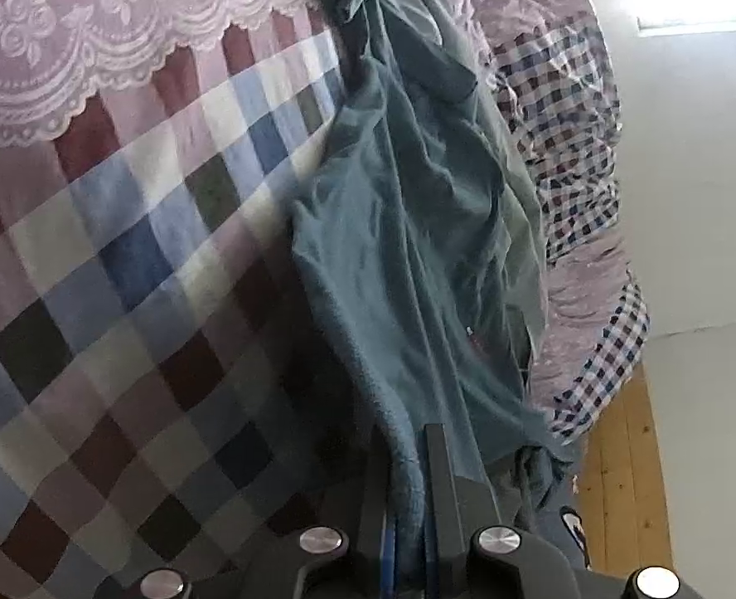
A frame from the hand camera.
Input: What's the camera's distance to the crumpled checked quilt at pixel (x=544, y=89)?
A) 88.9 cm
B) 58.9 cm
C) 203.1 cm
D) 134.4 cm
Output: A
Input: What's the camera's distance to the checked bedspread at pixel (x=80, y=314)?
A) 15.2 cm
B) 26.5 cm
Output: A
Input: What's the camera's distance to the point at (x=130, y=533)?
A) 8.7 cm
B) 12.2 cm
C) 17.2 cm
Output: C
Input: What's the camera's distance to the point at (x=723, y=407)?
A) 290.1 cm
B) 142.8 cm
Output: B
Input: What's the camera's distance to the point at (x=486, y=535)?
A) 3.8 cm
B) 7.8 cm
Output: B
